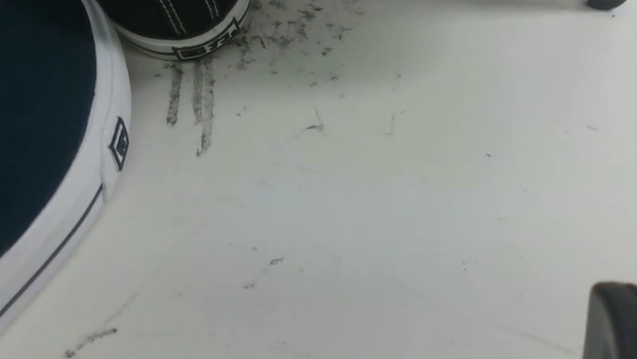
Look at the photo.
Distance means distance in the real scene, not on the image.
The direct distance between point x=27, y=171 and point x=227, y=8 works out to 114 millimeters.
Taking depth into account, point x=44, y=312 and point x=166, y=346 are 43 millimeters apart.
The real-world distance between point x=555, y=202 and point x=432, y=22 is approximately 126 millimeters.
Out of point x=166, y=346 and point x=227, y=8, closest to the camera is point x=166, y=346.
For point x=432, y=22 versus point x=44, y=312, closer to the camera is point x=44, y=312.
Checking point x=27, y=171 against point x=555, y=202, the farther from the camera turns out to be point x=555, y=202.
